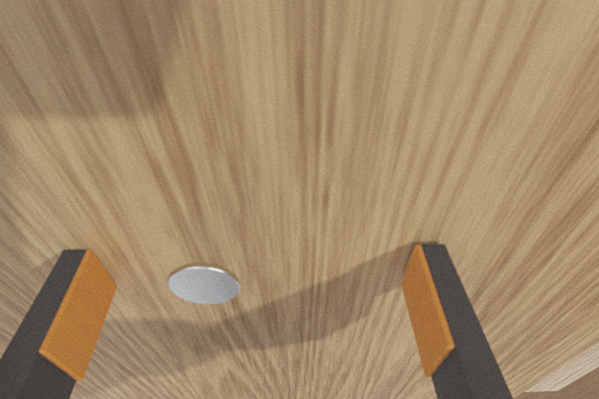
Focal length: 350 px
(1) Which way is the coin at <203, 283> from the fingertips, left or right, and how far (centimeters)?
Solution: 1.9 cm to the left
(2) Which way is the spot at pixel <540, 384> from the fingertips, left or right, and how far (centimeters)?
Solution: 17.5 cm to the right
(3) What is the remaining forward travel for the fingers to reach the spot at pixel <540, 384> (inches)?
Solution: 0.2 in
